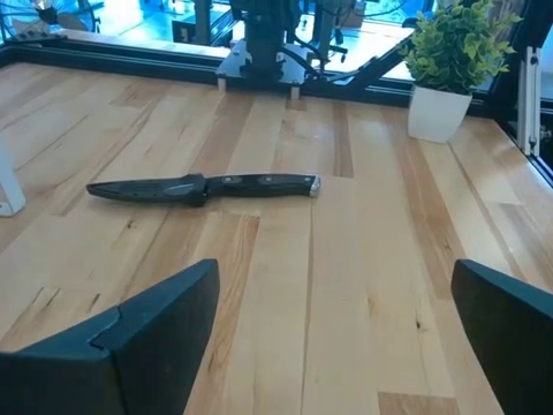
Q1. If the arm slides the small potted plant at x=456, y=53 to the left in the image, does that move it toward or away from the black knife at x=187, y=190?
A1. toward

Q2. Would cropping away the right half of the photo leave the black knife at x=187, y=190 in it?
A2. yes

